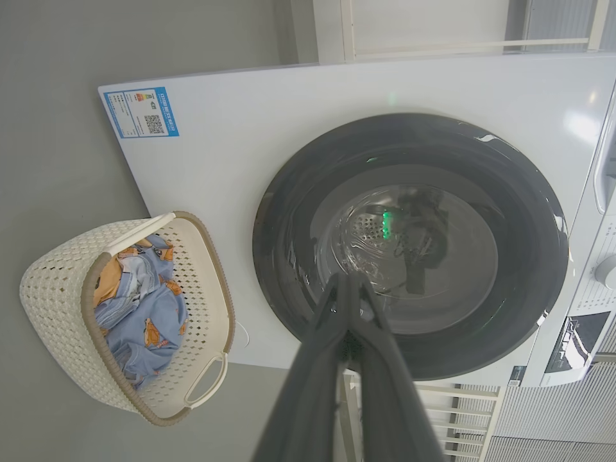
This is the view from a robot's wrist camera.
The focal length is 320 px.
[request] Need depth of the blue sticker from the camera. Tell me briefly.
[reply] Maybe 17.7 inches.
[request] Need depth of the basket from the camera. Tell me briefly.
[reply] Maybe 13.6 inches.
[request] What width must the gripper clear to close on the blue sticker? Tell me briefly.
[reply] Somewhere near 2.6 inches.
